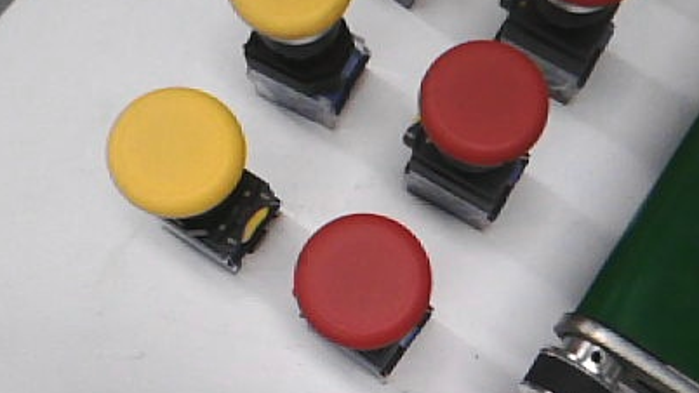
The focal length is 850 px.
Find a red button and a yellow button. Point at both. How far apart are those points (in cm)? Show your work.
Red button: pixel (362, 270), depth ≈ 23.5 cm
Yellow button: pixel (176, 139), depth ≈ 23.8 cm
Offset across the image ≈ 6.3 cm
Depth offset = 23.8 − 23.5 = 0.3 cm
Straight-line distance = √(offset across the image² + depth offset²) = √(6.3² + 0.3²) = 6.3 cm
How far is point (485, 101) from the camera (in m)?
0.246
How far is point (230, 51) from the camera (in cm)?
32.4
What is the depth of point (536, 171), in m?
0.319
